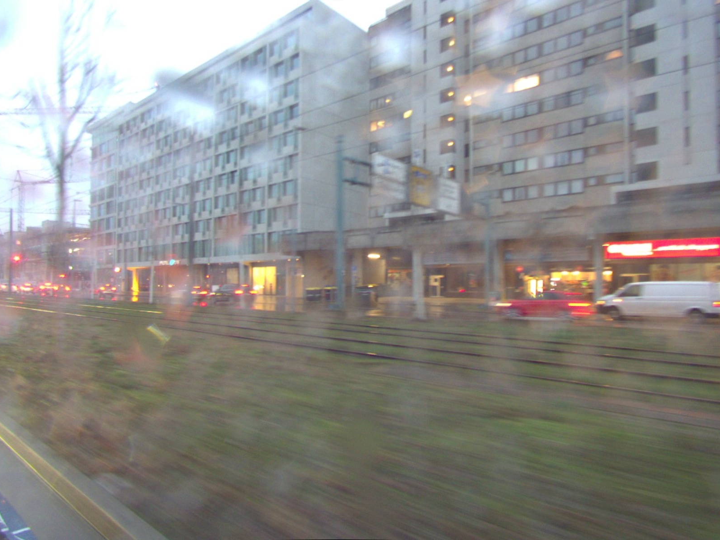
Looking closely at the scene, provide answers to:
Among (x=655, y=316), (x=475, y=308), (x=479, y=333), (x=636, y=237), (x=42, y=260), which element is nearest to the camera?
(x=479, y=333)

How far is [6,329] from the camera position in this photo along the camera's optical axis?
42.5ft

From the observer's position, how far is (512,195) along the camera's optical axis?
4737cm

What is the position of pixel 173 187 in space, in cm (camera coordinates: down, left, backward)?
(-1245, 2889, -6822)

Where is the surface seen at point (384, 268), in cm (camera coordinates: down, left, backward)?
(-17, -323, -6112)

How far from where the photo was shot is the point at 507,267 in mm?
40853

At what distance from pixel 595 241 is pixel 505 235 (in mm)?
5882

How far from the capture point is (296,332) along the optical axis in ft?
41.4

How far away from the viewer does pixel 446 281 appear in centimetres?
4483

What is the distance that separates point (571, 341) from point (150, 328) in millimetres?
11502

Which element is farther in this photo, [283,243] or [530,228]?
[283,243]

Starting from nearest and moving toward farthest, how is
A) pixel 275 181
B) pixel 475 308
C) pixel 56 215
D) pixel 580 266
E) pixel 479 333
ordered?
pixel 56 215, pixel 479 333, pixel 475 308, pixel 580 266, pixel 275 181

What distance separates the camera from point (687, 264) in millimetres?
33003

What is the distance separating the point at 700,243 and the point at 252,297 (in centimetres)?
2969

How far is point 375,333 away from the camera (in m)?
12.5

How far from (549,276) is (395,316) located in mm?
33145

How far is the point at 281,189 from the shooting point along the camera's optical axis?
52.0 m

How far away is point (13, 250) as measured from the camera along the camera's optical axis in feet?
156

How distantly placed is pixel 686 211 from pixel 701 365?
23.9 meters

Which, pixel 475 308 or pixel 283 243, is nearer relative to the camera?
pixel 475 308

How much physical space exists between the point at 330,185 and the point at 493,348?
45.9m

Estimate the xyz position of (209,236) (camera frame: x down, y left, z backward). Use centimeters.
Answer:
(-453, 2092, -6133)

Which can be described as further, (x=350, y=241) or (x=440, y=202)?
(x=350, y=241)
